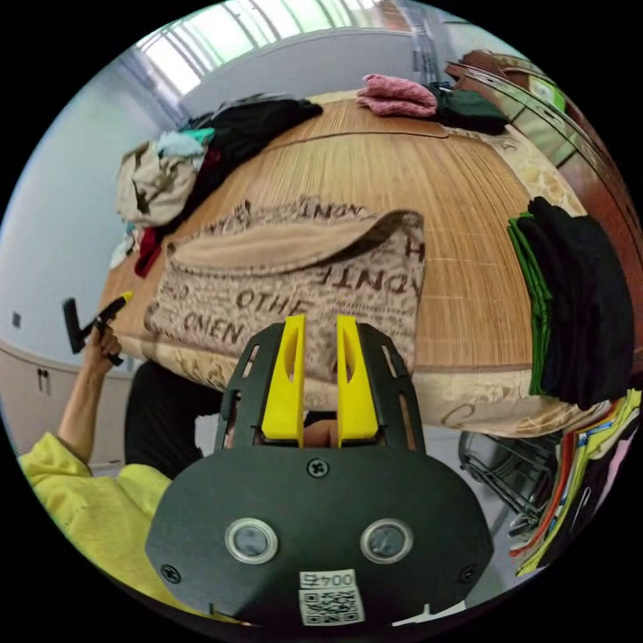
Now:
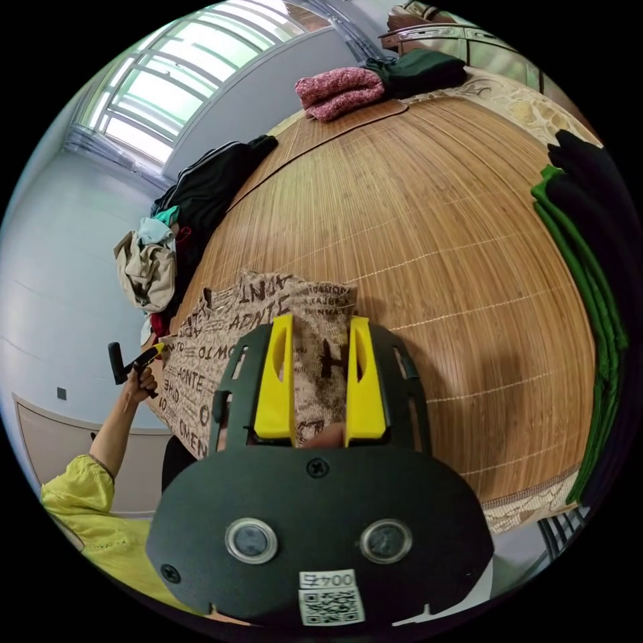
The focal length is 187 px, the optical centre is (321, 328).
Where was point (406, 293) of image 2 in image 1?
[434, 240]
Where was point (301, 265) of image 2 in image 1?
[362, 208]
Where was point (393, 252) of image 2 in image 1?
[427, 220]
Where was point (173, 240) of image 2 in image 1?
[201, 158]
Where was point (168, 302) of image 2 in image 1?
[172, 218]
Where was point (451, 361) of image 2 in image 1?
[457, 275]
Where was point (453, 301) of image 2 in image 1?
[457, 251]
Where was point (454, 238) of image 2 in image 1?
[460, 225]
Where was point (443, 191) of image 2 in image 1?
[457, 201]
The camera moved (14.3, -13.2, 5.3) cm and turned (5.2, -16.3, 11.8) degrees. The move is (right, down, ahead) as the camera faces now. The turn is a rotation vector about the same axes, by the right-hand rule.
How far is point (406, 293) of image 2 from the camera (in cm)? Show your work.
Same point in image 1: (434, 240)
Lens distortion: too large to triangulate
Depth by eye ≈ 15.6 cm
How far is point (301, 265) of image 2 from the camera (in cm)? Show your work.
Same point in image 1: (362, 208)
Lens distortion: too large to triangulate
Depth by eye ≈ 24.1 cm
